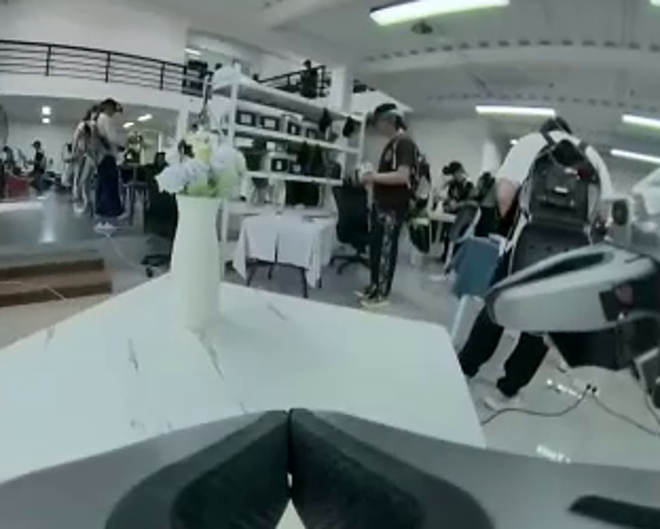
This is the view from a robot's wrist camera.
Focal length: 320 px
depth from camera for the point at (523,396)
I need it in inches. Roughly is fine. 68 in
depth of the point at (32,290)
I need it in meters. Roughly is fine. 1.74 m
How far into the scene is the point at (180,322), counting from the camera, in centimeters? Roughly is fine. 53 cm
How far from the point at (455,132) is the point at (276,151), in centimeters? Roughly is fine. 322 cm
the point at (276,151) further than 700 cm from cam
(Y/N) N
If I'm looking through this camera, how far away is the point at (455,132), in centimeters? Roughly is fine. 495 cm
